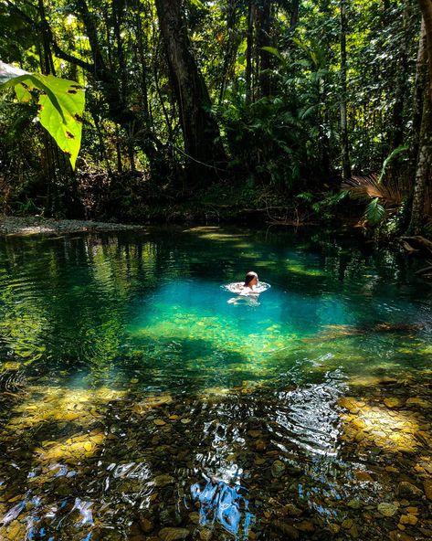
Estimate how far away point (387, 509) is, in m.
2.531
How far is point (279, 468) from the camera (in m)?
2.939
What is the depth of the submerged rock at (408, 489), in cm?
267.4
